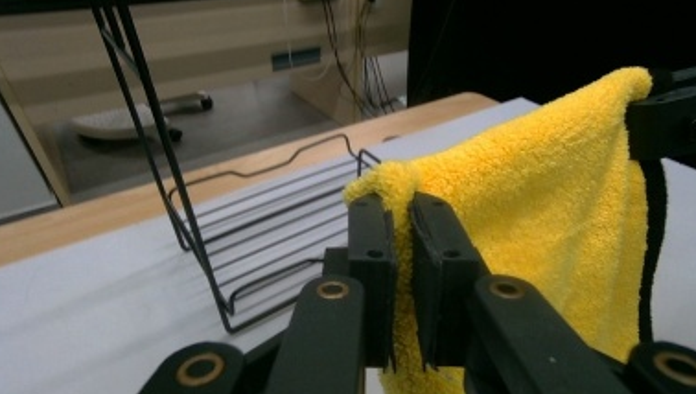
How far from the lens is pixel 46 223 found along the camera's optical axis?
1.373 ft

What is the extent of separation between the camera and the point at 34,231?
1.336 feet

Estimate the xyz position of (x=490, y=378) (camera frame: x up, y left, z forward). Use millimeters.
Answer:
(-31, -24, 67)

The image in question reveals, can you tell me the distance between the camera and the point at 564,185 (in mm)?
128

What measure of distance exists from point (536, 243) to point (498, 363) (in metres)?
0.08

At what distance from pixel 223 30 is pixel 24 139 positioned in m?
0.68

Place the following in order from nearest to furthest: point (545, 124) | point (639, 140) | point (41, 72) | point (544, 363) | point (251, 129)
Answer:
1. point (544, 363)
2. point (545, 124)
3. point (639, 140)
4. point (41, 72)
5. point (251, 129)

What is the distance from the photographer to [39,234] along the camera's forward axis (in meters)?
0.40

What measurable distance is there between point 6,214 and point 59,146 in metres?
0.56

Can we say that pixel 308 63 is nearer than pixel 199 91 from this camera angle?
No

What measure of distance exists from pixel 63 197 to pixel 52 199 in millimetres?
30

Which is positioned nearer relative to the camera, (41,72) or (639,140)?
(639,140)

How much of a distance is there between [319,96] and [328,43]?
39.4 centimetres

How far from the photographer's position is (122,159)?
165.4 cm

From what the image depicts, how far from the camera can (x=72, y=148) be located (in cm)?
171.3

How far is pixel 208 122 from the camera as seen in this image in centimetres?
190.2

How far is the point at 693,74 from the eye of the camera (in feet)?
0.51

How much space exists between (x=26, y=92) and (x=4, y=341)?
1155 millimetres

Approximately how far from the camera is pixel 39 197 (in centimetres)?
127.8

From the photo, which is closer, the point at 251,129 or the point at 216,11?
the point at 216,11

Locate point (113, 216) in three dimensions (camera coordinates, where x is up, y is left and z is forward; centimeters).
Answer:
(-2.1, 25.1, 43.0)

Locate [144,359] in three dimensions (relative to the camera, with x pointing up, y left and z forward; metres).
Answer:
(-0.113, 0.142, 0.277)

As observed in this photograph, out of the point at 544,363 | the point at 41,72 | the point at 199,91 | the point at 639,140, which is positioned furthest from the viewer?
the point at 199,91
